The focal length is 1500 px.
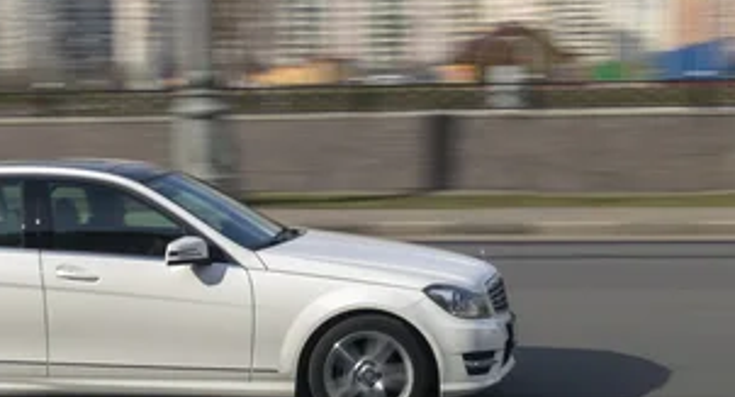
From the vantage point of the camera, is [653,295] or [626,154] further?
[626,154]

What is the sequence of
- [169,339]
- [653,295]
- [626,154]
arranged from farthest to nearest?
[626,154]
[653,295]
[169,339]

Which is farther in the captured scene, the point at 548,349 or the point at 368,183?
the point at 368,183

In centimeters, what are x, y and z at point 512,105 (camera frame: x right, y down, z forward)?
(243, -155, 2511)

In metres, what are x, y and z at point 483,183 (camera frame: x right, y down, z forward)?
(1.78, -0.23, 23.08)

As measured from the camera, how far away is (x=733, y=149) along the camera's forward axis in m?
22.5

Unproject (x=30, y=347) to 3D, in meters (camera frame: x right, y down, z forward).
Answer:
(-1.76, 0.77, 7.87)

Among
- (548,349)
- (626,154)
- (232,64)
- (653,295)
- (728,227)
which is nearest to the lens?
(548,349)

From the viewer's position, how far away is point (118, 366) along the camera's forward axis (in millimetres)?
7806

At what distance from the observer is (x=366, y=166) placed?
76.0 ft

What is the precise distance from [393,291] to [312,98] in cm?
1919

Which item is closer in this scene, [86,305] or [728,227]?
[86,305]

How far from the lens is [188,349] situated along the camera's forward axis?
7.72 m

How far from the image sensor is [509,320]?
8.14m

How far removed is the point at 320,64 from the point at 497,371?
127 ft

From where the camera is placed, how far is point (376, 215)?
1971 cm

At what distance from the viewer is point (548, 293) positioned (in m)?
13.0

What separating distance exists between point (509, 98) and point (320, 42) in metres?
26.8

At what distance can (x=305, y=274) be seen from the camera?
25.2 ft

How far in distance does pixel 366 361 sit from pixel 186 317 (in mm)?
947

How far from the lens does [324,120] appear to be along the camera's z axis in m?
23.2

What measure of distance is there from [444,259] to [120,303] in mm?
1767

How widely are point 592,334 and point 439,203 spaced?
430 inches
